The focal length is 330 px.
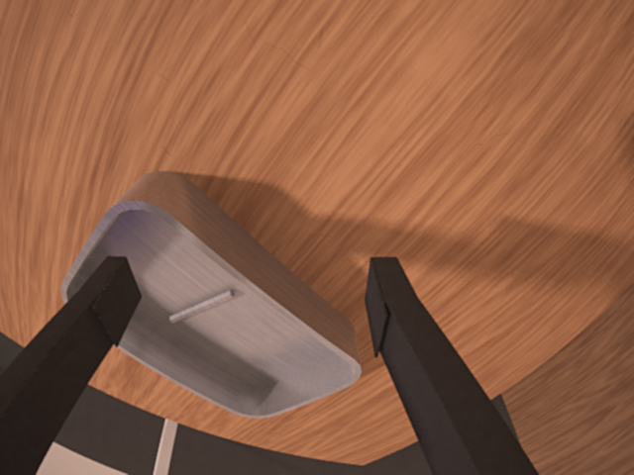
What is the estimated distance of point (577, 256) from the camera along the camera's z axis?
170 millimetres

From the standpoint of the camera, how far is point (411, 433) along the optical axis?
11.78 inches

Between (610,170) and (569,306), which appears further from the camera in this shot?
(569,306)

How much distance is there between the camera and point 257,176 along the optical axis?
13.5cm

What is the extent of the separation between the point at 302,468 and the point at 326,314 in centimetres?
280.6

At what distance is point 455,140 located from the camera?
12.8 cm

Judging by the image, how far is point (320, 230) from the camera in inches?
5.97

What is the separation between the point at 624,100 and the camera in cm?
11.1

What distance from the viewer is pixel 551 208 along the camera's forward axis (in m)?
0.149

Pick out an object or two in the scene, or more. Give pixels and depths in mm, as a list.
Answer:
- tray (232,332): 186 mm

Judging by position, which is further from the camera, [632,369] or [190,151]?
[632,369]

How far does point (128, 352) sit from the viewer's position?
6.26 inches

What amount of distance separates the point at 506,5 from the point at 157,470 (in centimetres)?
192.0

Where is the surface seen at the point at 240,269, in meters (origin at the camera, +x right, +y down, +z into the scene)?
(-0.031, 0.013, 0.129)

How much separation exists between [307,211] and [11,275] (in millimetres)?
221

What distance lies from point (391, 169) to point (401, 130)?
18mm

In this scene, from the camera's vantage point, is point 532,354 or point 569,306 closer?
point 569,306

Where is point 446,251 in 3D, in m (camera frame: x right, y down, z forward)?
(0.067, 0.007, 0.162)
